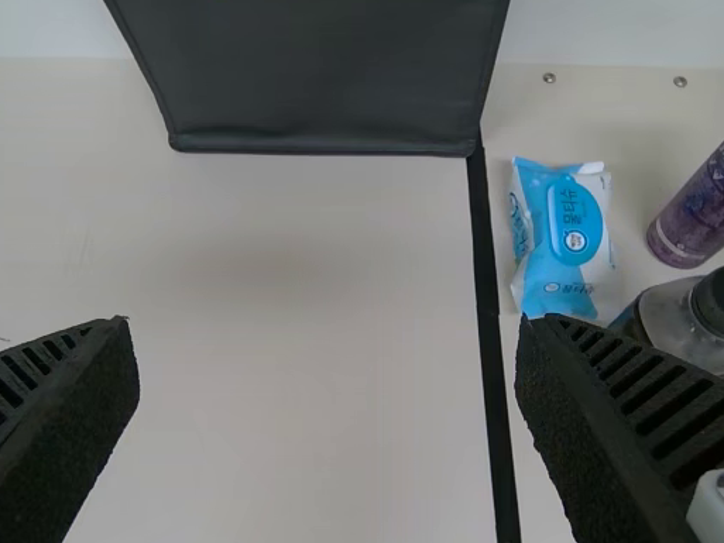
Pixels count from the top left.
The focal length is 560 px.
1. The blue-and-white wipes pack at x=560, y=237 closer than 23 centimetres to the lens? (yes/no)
No
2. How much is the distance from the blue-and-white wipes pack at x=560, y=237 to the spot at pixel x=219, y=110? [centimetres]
31.6 centimetres
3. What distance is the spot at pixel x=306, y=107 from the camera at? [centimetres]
49.9 centimetres, roughly.
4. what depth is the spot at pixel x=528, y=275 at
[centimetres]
The camera is 44.1 centimetres from the spot at pixel x=528, y=275.
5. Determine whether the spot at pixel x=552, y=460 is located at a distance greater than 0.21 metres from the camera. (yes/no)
No
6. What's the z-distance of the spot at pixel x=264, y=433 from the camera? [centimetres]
42.4 centimetres.
